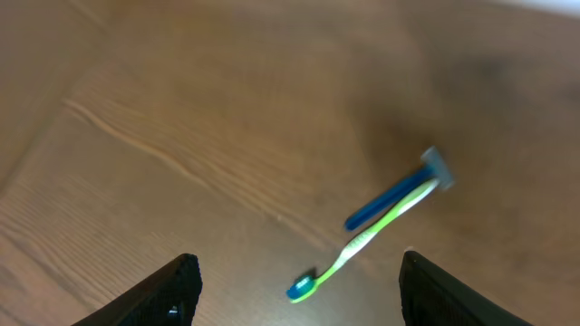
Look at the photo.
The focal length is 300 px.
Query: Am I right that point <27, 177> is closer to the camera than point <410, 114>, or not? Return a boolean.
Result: false
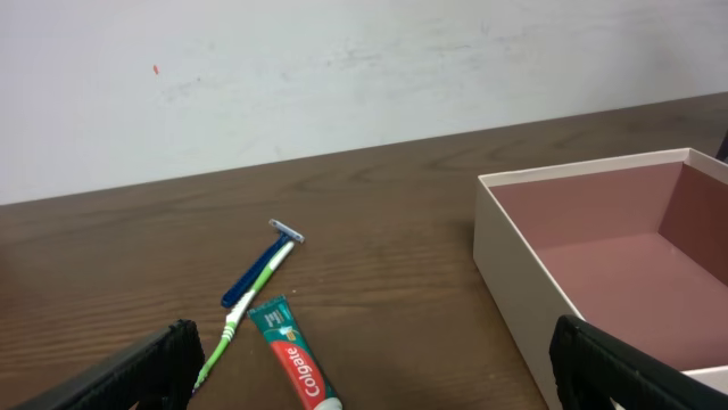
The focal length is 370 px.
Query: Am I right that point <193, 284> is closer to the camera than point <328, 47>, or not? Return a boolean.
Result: true
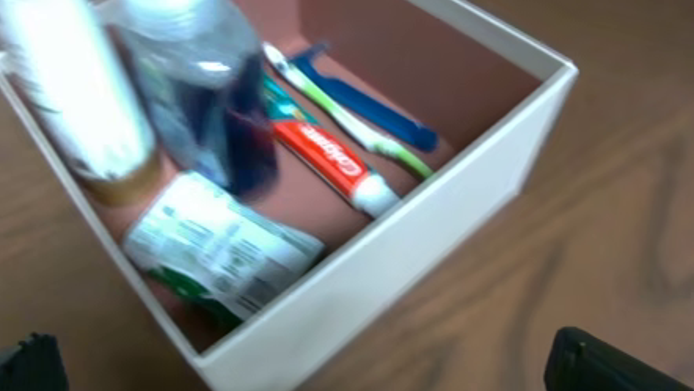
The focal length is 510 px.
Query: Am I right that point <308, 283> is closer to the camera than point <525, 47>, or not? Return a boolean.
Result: true
